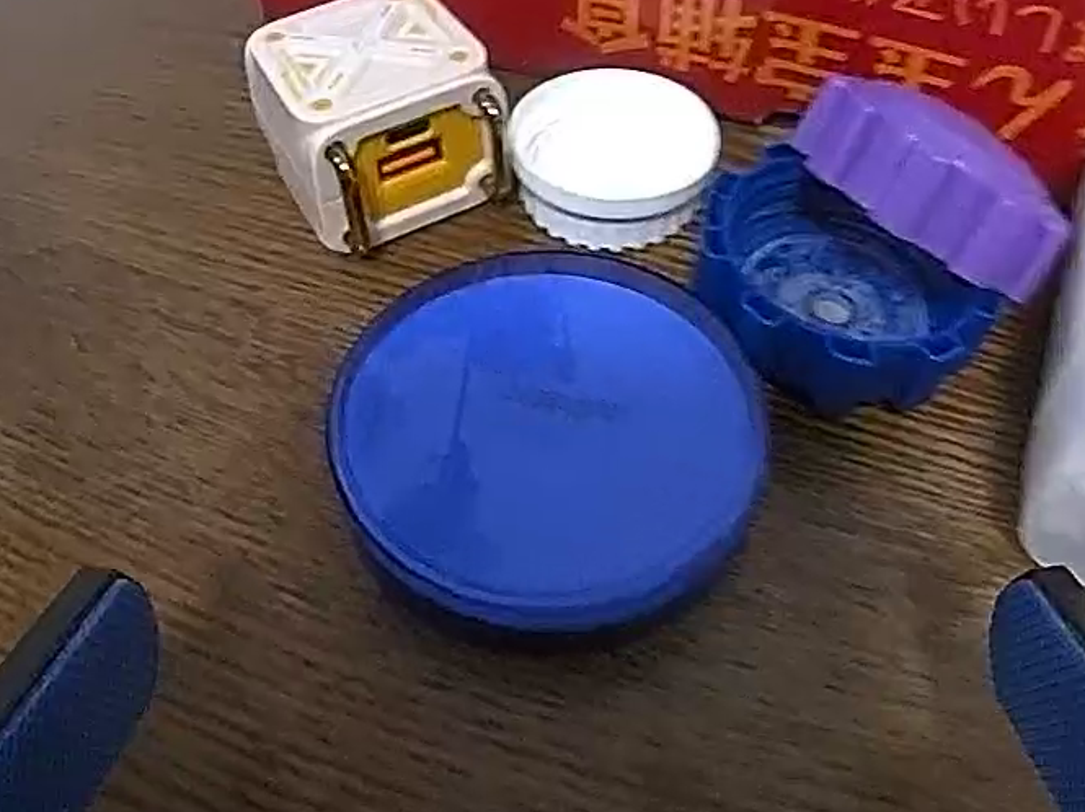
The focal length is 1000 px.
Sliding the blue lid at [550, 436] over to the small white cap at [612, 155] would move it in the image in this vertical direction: up.
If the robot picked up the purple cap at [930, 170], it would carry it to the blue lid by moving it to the left in the frame.
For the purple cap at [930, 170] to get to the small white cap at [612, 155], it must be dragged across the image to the left.
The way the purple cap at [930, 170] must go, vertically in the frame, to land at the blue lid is down.
